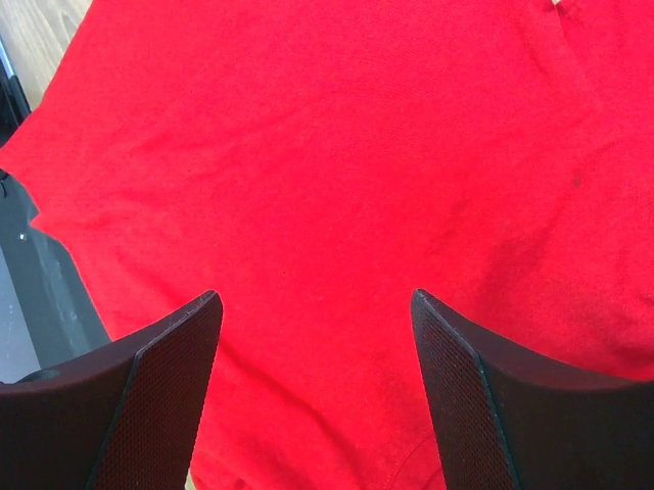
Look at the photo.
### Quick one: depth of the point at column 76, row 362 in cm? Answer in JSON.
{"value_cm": 8.5}

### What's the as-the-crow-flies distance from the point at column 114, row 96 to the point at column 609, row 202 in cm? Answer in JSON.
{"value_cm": 41.9}

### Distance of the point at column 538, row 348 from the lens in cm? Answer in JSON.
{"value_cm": 22.1}

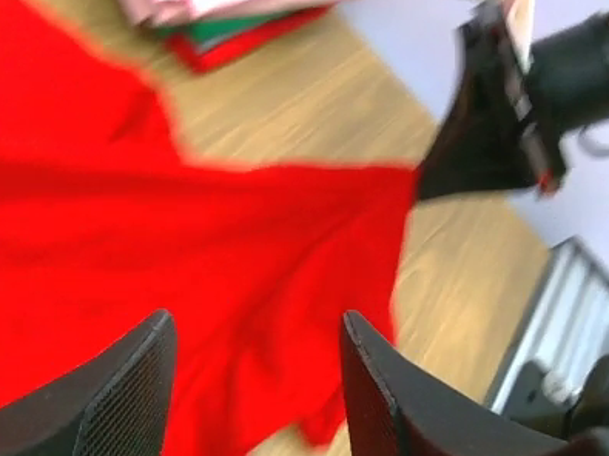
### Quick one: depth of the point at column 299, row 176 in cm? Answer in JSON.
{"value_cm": 51.1}

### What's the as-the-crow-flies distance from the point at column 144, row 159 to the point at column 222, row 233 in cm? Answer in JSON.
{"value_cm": 8.0}

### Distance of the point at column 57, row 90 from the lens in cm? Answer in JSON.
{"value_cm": 43.4}

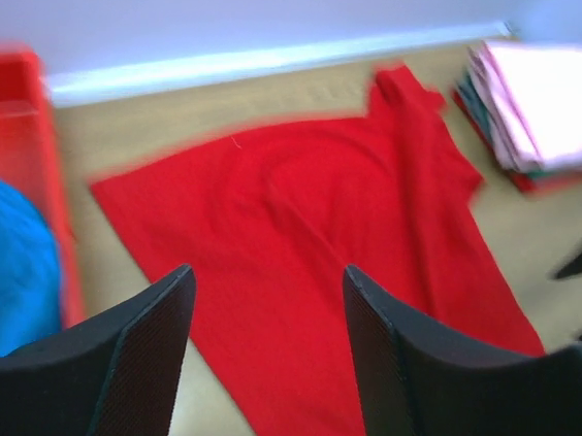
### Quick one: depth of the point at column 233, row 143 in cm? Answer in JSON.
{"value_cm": 53.3}

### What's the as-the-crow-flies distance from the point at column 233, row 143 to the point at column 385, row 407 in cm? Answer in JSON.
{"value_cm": 47.8}

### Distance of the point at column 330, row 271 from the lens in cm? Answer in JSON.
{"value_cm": 47.8}

